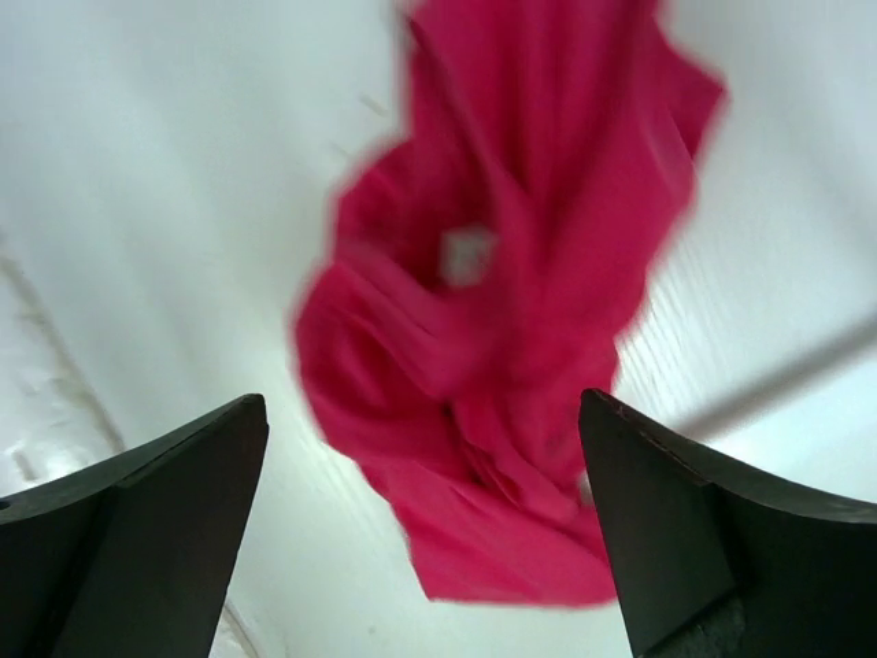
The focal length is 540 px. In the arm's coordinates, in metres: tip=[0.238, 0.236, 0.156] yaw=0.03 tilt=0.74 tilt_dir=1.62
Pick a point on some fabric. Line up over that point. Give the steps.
Fabric: pixel (558, 117)
Going straight down, the gripper lands at: (433, 354)
Error right in the picture ≈ 0.051 m
Error up in the picture ≈ 0.094 m
Picture right, in the arm's axes = (cos(yaw), sin(yaw)) = (cos(0.03), sin(0.03)) = (1.000, 0.030)
Picture up, in the arm's axes = (-sin(yaw), cos(yaw)) = (-0.030, 1.000)
Move = error right · picture right + error up · picture up = 0.051 · (1.000, 0.030) + 0.094 · (-0.030, 1.000) = (0.048, 0.096) m
New position = tip + move = (0.238, 0.236) + (0.048, 0.096) = (0.286, 0.332) m
Length of the move = √(0.048² + 0.096²) = 0.107 m
Lined up before moving (within 0.02 m)? 0.107 ≥ 0.02, so no
